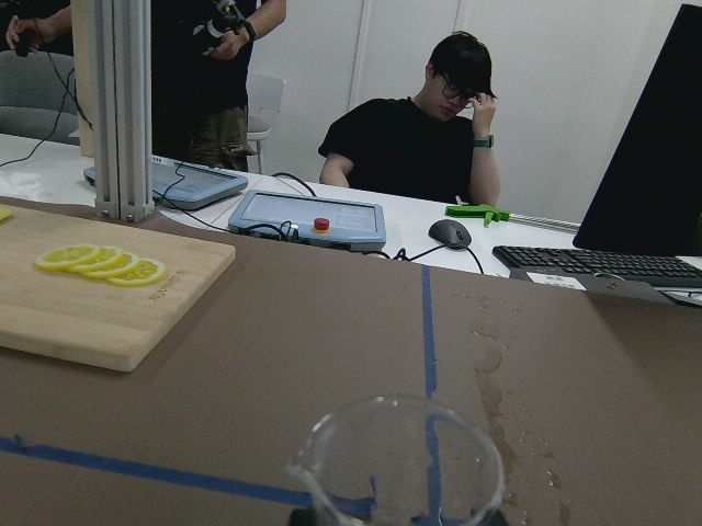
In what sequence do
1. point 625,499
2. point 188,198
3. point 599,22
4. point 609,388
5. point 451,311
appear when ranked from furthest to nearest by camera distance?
point 599,22, point 188,198, point 451,311, point 609,388, point 625,499

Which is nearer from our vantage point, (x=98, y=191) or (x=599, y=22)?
(x=98, y=191)

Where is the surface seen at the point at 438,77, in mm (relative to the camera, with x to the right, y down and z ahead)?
(277, -594, 1636)

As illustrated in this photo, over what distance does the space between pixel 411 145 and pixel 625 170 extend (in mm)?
1052

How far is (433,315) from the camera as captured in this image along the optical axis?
21.62 inches

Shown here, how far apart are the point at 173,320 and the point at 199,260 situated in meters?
0.111

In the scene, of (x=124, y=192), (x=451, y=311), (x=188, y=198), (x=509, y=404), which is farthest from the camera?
(x=188, y=198)

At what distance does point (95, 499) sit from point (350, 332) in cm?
25.9

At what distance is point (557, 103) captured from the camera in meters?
2.378

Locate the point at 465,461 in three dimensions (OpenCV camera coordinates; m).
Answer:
(0.073, 0.130, 0.328)

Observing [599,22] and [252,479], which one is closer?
[252,479]

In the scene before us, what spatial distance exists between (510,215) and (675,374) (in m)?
0.802

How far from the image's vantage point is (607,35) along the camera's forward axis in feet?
7.366

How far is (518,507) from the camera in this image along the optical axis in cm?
32.6

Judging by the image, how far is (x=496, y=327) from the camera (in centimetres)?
54.2

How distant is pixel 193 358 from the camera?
0.422 m

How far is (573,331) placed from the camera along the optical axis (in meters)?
0.557

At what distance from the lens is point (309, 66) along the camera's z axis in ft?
7.863

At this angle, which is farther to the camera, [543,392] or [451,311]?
[451,311]

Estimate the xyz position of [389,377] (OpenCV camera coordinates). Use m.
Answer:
(0.032, 0.100, 0.435)

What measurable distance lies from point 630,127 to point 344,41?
6.426 feet

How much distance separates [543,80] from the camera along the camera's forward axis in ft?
7.691

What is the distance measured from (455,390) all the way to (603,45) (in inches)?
93.02
